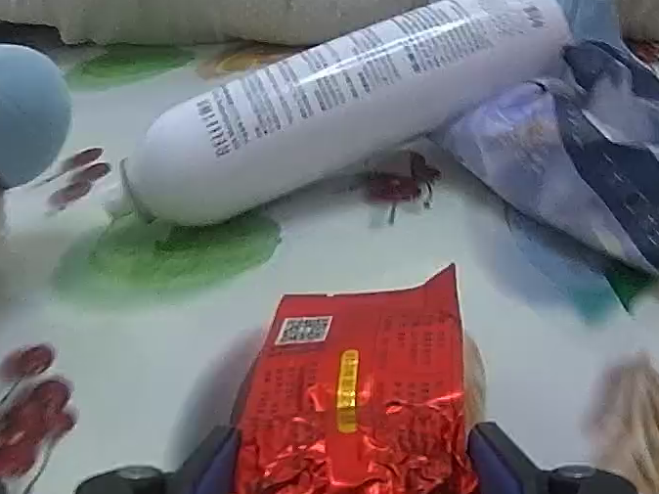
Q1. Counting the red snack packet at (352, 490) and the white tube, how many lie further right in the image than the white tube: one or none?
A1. one

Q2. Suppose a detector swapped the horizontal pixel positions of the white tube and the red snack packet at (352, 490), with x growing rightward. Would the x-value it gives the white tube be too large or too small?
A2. too large

